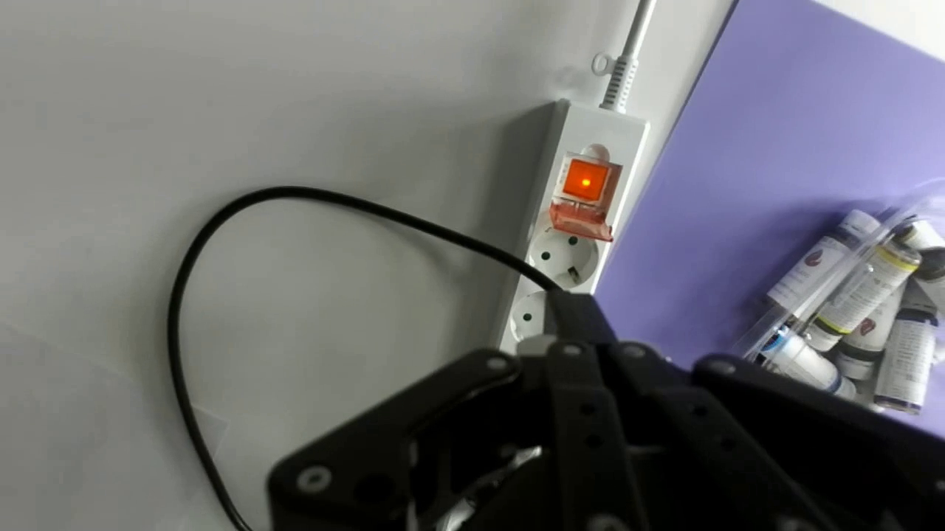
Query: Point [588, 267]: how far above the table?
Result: Its height is 3.8 cm.
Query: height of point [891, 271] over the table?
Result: Its height is 4.2 cm.
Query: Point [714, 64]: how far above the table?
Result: Its height is 0.0 cm.
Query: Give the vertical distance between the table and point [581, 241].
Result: It's 3.6 cm up.
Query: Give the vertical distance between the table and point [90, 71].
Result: It's 0.0 cm up.
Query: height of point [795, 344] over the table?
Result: It's 2.7 cm up.
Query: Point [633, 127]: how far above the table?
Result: It's 4.0 cm up.
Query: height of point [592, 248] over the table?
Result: It's 3.7 cm up.
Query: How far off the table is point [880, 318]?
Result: Its height is 2.5 cm.
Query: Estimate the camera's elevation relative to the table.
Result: It's 34.1 cm up.
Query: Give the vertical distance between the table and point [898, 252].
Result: Its height is 3.9 cm.
